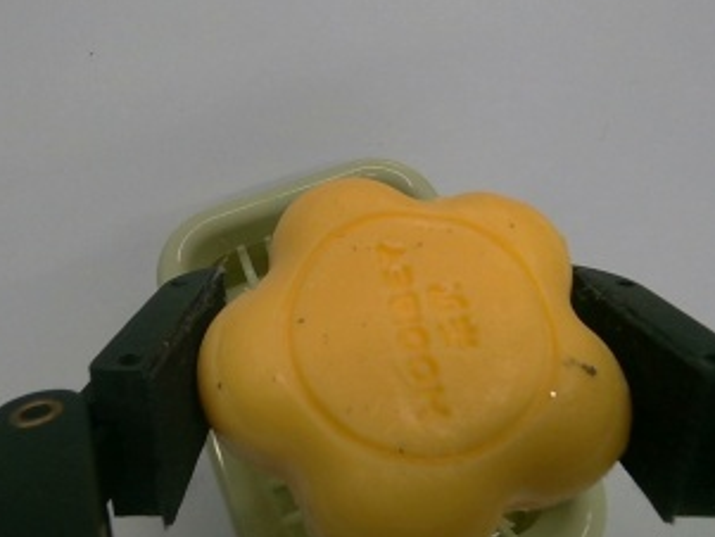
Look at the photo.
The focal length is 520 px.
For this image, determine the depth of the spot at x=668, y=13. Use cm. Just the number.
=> 24.8
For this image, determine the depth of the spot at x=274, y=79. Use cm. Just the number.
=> 21.3
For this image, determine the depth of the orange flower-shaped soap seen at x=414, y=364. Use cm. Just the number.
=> 6.7
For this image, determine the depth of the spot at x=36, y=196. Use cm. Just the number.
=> 18.1
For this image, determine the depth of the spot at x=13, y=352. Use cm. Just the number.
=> 15.8
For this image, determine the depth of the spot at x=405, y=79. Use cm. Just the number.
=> 21.8
